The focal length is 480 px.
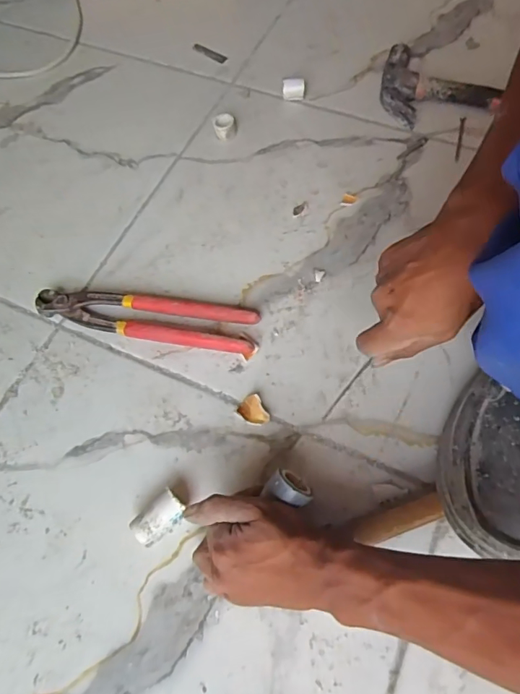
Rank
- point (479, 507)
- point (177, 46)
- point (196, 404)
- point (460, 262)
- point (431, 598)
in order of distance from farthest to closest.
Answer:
point (177, 46), point (196, 404), point (479, 507), point (460, 262), point (431, 598)

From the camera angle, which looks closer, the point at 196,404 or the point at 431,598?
the point at 431,598

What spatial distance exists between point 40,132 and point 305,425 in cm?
50.1

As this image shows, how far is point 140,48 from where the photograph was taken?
673 mm

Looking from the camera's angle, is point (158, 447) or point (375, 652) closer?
point (375, 652)

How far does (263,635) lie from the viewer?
1.199 ft

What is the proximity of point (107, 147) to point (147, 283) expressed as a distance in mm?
209

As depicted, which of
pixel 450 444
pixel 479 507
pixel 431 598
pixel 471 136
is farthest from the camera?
pixel 471 136

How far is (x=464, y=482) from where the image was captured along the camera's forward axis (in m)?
0.361

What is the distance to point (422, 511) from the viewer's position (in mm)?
386

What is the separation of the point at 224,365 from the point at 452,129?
0.410 meters

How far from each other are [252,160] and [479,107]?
0.285 meters

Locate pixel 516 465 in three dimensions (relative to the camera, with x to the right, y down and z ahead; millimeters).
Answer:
(194, 90, 362)

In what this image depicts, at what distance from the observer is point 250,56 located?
662mm

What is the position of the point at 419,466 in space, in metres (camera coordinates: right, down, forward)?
(0.139, 0.104, 0.417)

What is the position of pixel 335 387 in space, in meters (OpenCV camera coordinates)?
(0.071, 0.038, 0.448)

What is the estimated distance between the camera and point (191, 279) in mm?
504

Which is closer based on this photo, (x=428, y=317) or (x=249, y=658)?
(x=428, y=317)

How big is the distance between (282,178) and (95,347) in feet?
0.942

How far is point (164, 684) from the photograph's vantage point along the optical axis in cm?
35.3

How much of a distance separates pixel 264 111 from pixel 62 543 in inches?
21.17

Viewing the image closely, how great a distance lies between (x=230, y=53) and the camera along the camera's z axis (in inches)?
26.03

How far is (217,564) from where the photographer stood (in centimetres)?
32.7
